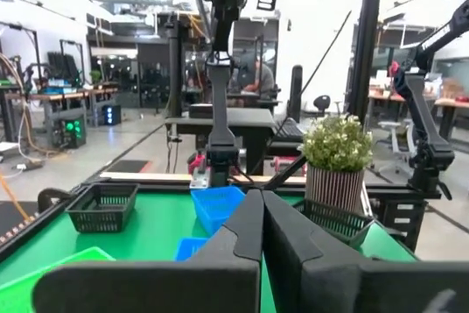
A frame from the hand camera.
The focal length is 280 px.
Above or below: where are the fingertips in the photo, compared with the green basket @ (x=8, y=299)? Above
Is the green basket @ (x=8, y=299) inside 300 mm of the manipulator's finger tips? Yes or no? No
